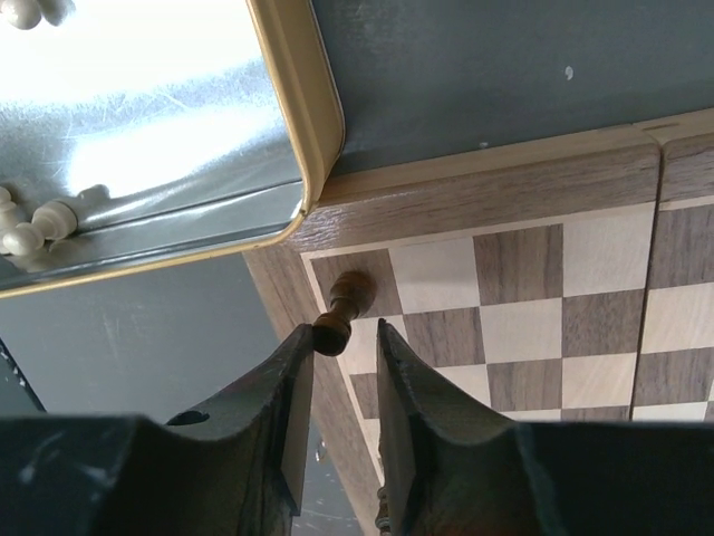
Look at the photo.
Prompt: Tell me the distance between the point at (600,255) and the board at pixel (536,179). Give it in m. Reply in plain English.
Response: distance from the point at (600,255) to the board at pixel (536,179) is roughly 0.037 m

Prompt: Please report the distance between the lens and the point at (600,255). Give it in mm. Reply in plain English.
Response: The distance from the camera to the point at (600,255) is 149 mm.

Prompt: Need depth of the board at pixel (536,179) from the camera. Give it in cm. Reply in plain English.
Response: The camera is separated from the board at pixel (536,179) by 13.7 cm.

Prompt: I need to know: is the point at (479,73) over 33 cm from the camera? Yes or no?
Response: No

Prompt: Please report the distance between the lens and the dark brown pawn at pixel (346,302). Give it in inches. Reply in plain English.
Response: Looking through the camera, the dark brown pawn at pixel (346,302) is about 6.1 in away.

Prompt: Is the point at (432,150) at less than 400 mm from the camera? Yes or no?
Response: Yes

